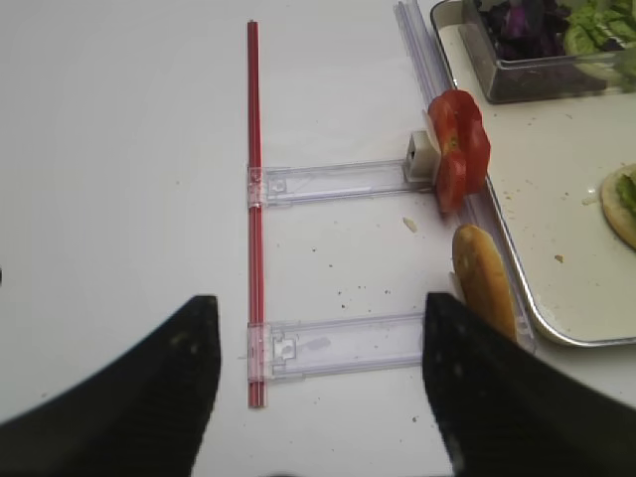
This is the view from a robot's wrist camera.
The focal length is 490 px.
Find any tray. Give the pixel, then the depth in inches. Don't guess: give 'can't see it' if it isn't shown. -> (x=576, y=288), 13.7 inches
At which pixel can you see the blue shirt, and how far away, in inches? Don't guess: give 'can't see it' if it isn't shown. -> can't see it
